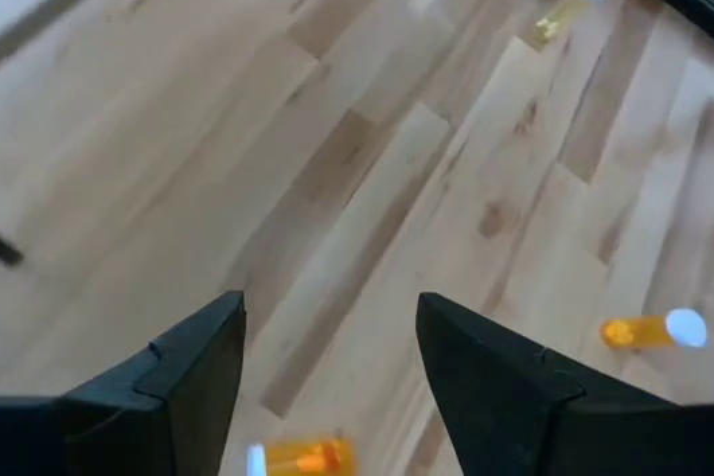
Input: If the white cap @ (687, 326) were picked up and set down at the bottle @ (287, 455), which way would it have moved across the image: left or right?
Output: left
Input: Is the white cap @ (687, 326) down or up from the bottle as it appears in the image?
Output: up
